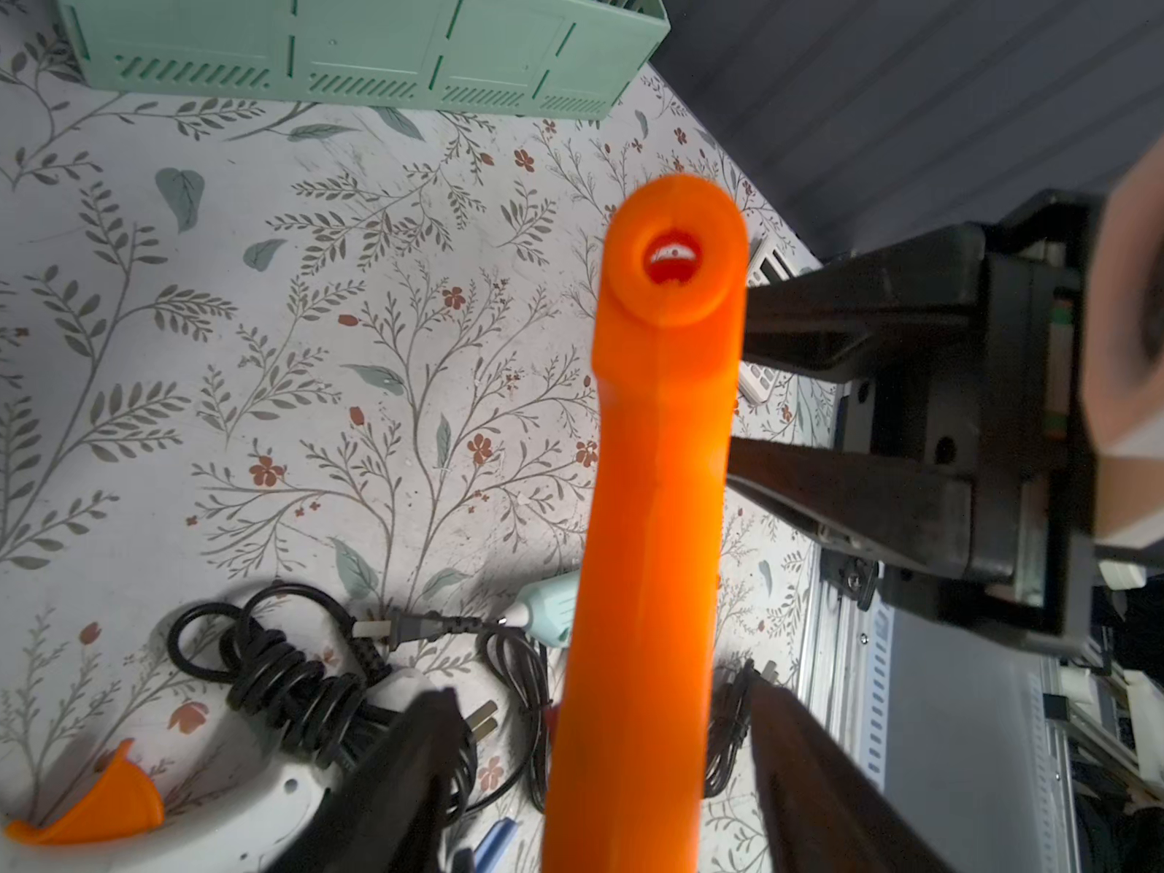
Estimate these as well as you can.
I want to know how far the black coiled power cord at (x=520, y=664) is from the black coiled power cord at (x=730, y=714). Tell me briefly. Roughly 0.170 metres.
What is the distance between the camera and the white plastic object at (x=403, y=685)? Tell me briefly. Close to 0.239 metres.
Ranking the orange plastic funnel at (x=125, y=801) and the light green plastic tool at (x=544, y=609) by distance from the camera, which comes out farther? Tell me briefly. Probably the light green plastic tool.
